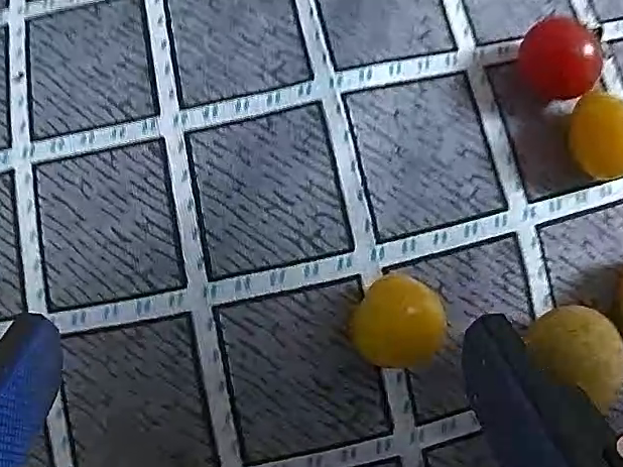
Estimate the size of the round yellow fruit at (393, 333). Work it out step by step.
Physical size ≈ 2.0 cm
Edges: (374, 365), (425, 284)
Apparent size = √((425 − 374)² + (365 − 284)²) = 96 px
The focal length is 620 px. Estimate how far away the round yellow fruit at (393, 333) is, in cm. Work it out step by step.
Depth = focal length × physical size ÷ apparent size = 620 × 2.0 ÷ 96 = 12.9 cm
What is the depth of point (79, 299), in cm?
14.0
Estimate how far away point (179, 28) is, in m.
0.162
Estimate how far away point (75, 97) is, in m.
0.156
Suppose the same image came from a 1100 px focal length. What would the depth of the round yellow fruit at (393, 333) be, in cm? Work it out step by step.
Depth = focal length × physical size ÷ apparent size = 1100 × 2.0 ÷ 96 = 22.9 cm
